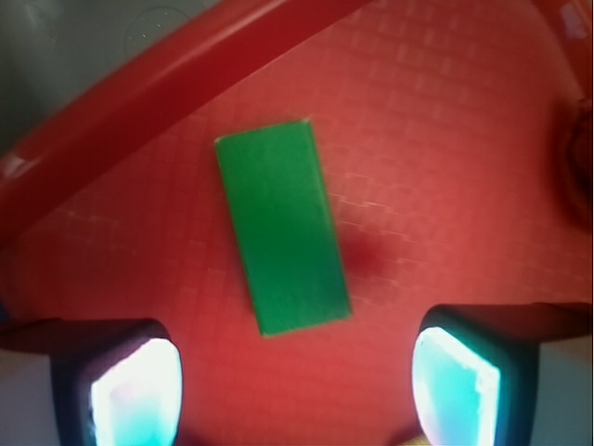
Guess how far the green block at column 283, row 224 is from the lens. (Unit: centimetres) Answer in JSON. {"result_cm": 9.0}
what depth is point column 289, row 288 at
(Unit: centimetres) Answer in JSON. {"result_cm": 9.1}
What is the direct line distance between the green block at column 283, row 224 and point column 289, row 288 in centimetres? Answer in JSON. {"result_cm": 1.9}
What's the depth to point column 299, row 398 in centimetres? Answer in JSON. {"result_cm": 11.0}
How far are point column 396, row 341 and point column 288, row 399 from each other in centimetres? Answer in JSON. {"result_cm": 4.5}
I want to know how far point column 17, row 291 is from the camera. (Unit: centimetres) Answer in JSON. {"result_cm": 10.1}
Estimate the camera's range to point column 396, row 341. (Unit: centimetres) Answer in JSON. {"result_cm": 11.0}
